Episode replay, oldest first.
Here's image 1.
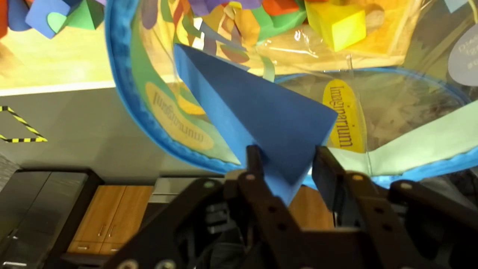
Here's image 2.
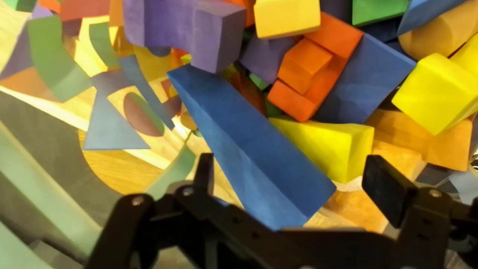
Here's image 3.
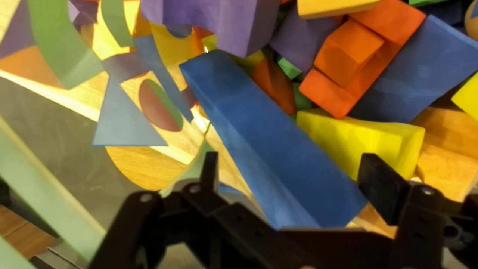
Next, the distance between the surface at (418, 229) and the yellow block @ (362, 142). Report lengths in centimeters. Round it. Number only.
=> 9
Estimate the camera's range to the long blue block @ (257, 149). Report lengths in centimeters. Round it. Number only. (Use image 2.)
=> 18
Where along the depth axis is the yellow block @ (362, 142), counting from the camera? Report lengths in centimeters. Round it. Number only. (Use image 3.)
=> 17
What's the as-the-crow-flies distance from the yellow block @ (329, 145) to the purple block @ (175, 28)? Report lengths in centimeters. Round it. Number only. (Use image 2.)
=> 13
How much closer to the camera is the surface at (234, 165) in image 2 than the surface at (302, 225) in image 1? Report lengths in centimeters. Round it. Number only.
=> 162
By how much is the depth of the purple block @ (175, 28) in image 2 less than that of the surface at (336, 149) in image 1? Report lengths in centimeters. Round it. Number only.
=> 11
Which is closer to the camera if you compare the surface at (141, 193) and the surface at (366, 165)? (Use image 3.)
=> surface at (141, 193)
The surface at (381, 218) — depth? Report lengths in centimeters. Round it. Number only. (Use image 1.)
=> 9
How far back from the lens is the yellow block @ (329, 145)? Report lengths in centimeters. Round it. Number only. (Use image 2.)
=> 19
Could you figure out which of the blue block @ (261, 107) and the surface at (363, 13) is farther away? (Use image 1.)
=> surface at (363, 13)
